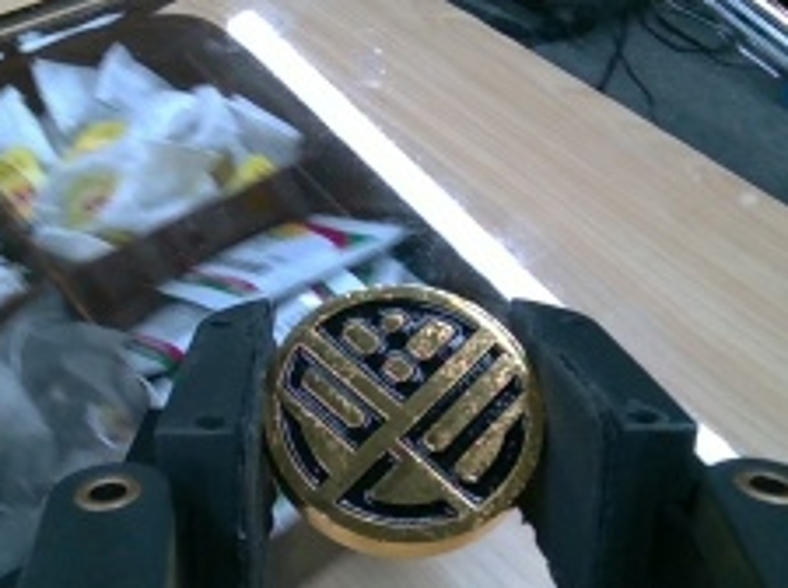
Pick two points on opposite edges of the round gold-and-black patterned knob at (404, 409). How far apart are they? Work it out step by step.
True span ≈ 3.3 cm
Endpoints: (404, 288), (404, 554)
Apparent span = 554 − 288 = 266 px
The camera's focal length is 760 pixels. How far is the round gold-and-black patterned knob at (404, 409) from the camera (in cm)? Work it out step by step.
Distance = focal length × true span / apparent span = 760 × 3.3 / 266 = 9.4 cm
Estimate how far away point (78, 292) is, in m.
0.27
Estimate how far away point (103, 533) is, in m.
0.06
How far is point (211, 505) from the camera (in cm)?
7.2
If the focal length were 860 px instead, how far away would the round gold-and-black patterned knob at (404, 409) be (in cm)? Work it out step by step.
Distance = focal length × true span / apparent span = 860 × 3.3 / 266 = 10.7 cm
